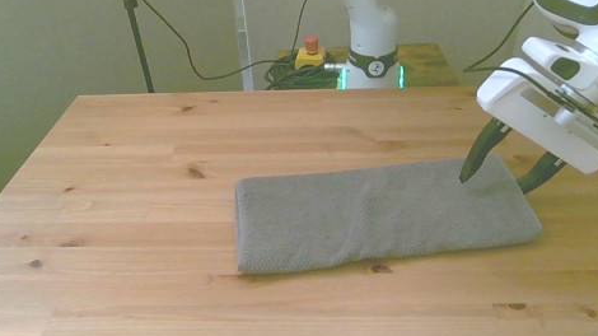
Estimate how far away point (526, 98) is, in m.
0.600
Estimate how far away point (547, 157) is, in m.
0.661
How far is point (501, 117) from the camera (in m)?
0.619
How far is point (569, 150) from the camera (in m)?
0.634
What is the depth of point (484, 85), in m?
0.618
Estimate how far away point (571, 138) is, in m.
0.626
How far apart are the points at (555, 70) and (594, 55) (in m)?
0.048
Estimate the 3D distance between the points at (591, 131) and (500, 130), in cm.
11.3
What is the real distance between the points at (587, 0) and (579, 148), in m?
0.187
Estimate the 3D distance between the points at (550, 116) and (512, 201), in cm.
13.5
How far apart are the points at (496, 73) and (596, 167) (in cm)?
19.0
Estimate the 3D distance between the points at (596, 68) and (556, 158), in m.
0.137
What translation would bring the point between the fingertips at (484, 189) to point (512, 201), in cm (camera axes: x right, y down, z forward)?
3.8, 1.7, -0.2
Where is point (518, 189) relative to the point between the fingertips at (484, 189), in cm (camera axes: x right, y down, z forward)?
4.7, 0.0, -0.1
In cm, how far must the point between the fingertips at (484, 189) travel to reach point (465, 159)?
5.5
